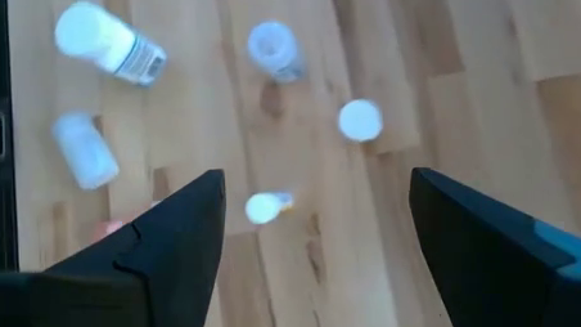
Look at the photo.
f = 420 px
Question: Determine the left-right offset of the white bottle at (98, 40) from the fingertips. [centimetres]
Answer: left by 14.2 centimetres

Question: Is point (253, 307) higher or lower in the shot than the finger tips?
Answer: lower

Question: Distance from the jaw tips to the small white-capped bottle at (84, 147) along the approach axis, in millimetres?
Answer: 213 millimetres

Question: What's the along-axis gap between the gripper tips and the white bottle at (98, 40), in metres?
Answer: 0.195 metres

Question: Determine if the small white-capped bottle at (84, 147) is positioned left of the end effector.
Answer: yes

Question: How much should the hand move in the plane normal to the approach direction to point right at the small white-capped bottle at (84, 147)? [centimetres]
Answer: left by 17.5 centimetres, down by 9.0 centimetres

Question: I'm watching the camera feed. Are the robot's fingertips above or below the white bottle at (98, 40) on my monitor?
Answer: below

